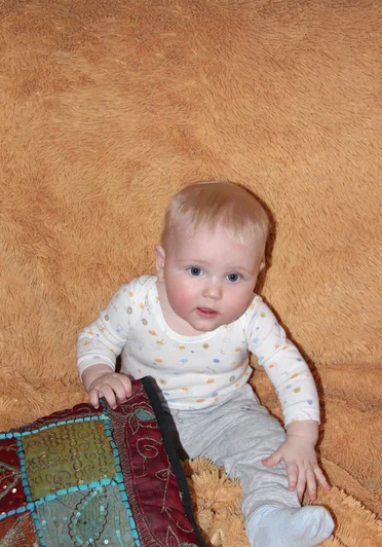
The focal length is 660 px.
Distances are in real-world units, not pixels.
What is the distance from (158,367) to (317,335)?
0.98ft

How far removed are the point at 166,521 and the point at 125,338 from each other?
38 centimetres

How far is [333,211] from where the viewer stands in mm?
1128

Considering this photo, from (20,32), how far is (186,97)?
286 millimetres

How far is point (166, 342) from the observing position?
1.14 m

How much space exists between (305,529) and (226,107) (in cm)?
66

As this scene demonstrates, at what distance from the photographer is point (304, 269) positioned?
1169mm

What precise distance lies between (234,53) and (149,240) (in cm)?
34

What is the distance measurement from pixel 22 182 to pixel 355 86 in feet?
1.88

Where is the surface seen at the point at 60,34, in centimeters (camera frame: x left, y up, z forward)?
(21, 39, 107)

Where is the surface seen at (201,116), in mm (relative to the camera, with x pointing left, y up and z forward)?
(-18, 260, 1100)

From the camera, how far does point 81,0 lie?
1.07m

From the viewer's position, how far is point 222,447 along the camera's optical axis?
1128mm

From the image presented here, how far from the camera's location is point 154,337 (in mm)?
1142

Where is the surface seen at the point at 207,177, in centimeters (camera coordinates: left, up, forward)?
(-3, 16, 112)

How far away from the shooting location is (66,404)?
3.94 ft

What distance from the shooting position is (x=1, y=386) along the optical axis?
3.88 feet

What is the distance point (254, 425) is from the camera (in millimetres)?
1128
